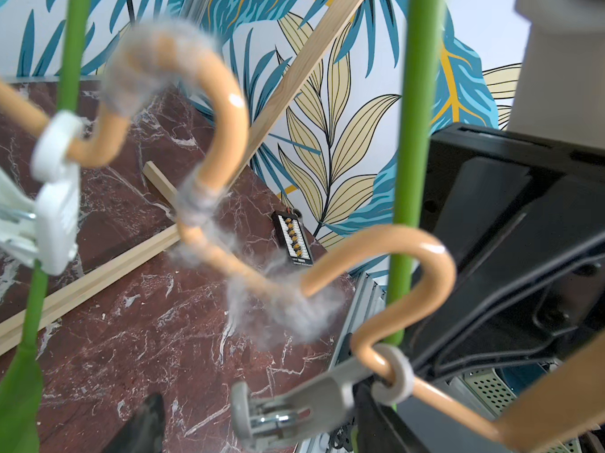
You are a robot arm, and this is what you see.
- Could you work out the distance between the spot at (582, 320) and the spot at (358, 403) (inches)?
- ~3.4in
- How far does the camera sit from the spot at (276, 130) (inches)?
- I'd say 30.2in.
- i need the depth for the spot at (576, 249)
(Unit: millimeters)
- 94mm.
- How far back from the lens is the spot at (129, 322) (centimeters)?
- Its depth is about 36.7cm.
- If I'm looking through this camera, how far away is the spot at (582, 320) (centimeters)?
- It's roughly 11.8cm from the lens.
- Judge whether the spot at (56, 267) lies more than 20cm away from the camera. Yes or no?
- no
